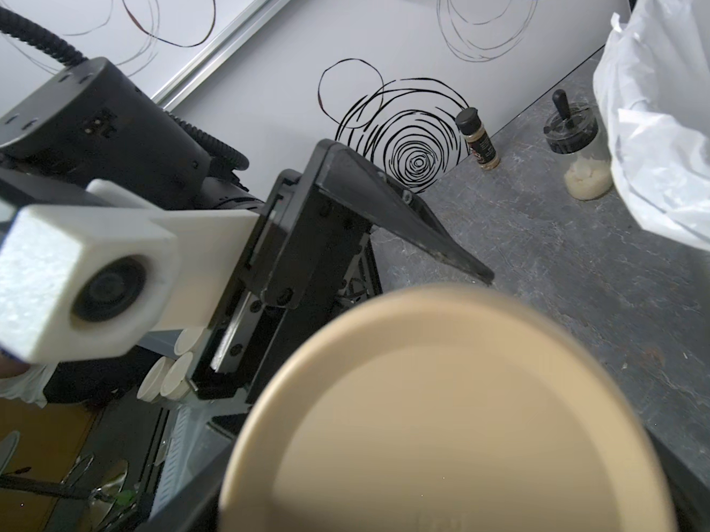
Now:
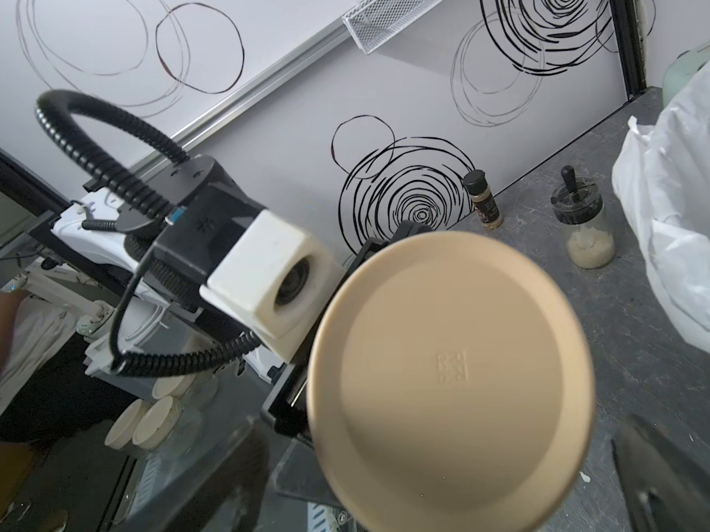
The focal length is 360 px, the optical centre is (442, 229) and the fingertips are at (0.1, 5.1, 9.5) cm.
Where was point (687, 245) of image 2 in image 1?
[651, 128]
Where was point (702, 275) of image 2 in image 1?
[662, 155]
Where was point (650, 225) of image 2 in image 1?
[618, 118]
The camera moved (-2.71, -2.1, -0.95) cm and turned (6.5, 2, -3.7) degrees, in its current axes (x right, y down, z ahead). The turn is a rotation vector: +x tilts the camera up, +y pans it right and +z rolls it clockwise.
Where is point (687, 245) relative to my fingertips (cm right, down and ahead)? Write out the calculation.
In image 1: (651, 128)
Lens distortion: small, but non-square pixels can throw off triangulation
Depth ≈ 15.0 cm
Right of the camera = (x - centre x) * depth / focal length = (687 - 442) * 15.0 / 360 = 10.2 cm
Down from the camera = (y - centre y) * depth / focal length = (245 - 229) * 15.0 / 360 = 0.7 cm
From the fingertips = (right, down, depth) - fingertips = (10.2, 0.7, 15.0) - (0.1, 5.1, 9.5) = (10.1, -4.4, 5.5) cm
If I closed now, would that point be between the fingertips? no
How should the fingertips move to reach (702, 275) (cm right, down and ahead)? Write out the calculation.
In image 1: (662, 155)
Lens distortion: small, but non-square pixels can throw off triangulation
Depth ≈ 13.9 cm
Right of the camera ≈ 10.0 cm
Down from the camera ≈ 1.6 cm
From the fingertips = (right, down, depth) - fingertips = (10.0, 1.6, 13.9) - (0.1, 5.1, 9.5) = (9.9, -3.5, 4.4) cm
If I closed now, would that point be between the fingertips? no
